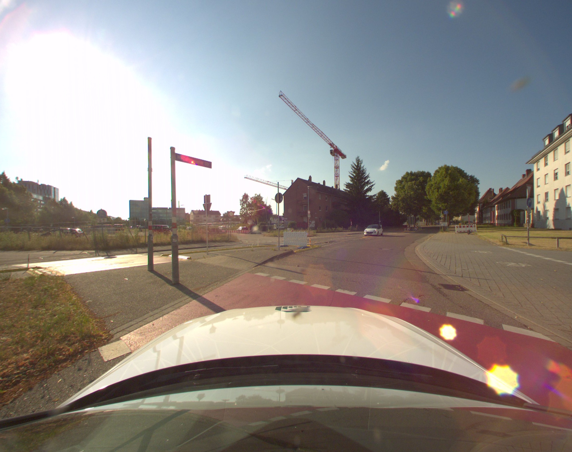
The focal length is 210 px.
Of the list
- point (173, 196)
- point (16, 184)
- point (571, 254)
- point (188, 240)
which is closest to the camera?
point (173, 196)

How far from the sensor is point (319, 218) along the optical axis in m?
52.1

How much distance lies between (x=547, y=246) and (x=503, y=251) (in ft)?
13.9

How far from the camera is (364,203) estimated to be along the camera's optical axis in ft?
176

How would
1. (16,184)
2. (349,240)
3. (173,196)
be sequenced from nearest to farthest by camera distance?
(173,196) < (349,240) < (16,184)

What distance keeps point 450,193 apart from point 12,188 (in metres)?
85.0

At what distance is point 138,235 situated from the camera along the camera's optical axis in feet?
53.2

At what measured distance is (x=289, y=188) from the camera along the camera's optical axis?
5484 cm

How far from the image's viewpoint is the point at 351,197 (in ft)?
174

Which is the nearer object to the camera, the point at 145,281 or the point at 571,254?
the point at 145,281

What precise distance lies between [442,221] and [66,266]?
42923 mm

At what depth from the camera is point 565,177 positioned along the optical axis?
89.0 ft

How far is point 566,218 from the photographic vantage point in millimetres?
27056

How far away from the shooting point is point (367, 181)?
5542cm

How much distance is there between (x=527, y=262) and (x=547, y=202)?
39.1 metres

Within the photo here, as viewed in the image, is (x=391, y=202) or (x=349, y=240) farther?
(x=391, y=202)

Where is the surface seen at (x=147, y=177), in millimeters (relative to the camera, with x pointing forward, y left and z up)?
(7413, 4940, 1604)

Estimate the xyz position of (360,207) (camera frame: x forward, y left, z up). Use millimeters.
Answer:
(52347, -17299, 4109)

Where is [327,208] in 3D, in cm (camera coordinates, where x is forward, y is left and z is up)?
(5586, -984, 406)

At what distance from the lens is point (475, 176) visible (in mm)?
56018

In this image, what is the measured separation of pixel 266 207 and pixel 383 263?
6783 cm

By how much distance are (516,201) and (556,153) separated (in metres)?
27.2

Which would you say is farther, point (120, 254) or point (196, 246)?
point (196, 246)
